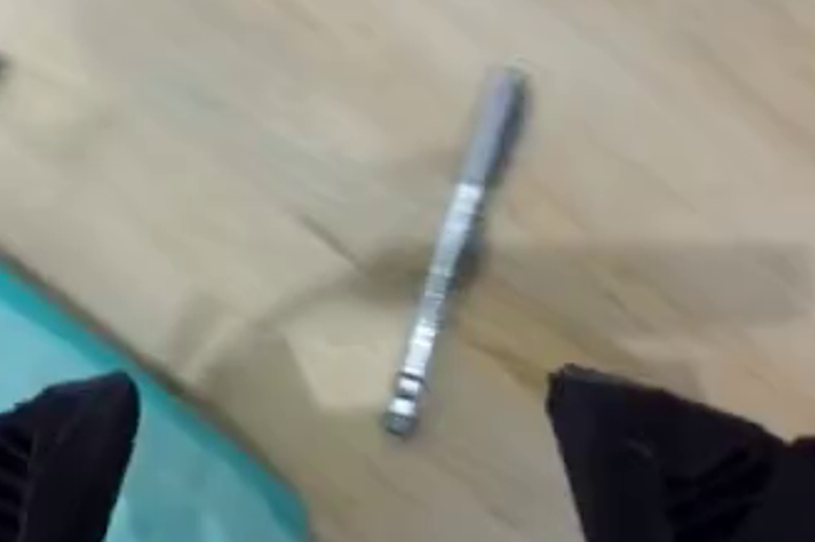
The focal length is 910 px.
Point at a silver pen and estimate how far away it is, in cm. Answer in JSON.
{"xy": [455, 249], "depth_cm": 34.1}
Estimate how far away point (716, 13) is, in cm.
33.9
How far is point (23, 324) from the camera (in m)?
0.317
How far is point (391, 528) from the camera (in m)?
0.354
